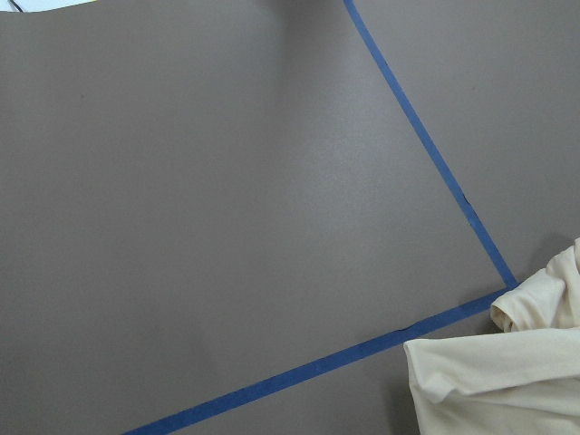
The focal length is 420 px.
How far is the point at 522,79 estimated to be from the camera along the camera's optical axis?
1.364 feet

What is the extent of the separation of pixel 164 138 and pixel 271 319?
0.592 feet

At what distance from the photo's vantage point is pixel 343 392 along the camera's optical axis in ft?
0.95

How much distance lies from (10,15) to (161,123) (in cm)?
20.1

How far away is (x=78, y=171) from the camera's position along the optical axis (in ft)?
1.13

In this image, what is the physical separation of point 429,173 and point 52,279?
1.025 ft

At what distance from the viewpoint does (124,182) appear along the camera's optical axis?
34.4cm

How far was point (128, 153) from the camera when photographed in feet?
1.17

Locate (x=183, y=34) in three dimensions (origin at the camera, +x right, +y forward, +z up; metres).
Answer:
(-0.105, 0.412, 0.181)

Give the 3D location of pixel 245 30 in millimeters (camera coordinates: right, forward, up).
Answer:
(-45, 419, 189)

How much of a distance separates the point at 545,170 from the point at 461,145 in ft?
0.25

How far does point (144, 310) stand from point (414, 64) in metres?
0.33

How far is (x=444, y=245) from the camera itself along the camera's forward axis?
340 mm

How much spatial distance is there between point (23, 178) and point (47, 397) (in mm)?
172

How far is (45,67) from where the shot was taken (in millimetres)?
386

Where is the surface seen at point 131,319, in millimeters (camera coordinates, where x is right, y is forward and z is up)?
(-114, 302, -71)

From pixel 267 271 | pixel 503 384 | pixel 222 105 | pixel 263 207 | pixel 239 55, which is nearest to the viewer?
pixel 503 384

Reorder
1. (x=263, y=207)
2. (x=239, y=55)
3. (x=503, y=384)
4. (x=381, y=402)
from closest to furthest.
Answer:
(x=503, y=384), (x=381, y=402), (x=263, y=207), (x=239, y=55)

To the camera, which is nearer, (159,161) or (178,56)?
(159,161)

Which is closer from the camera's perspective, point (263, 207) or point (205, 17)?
point (263, 207)

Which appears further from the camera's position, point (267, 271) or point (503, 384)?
point (267, 271)

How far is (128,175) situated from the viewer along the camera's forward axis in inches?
13.66

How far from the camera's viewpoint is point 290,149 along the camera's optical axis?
367 mm
